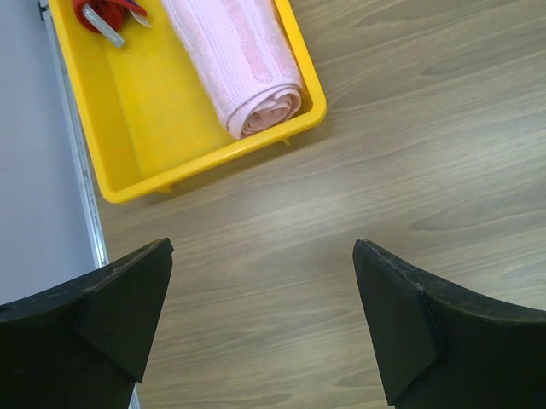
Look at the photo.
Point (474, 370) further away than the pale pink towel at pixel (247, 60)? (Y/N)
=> N
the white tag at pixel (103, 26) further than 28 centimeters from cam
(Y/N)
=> Y
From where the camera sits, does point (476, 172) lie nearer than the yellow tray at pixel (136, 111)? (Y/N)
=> Y
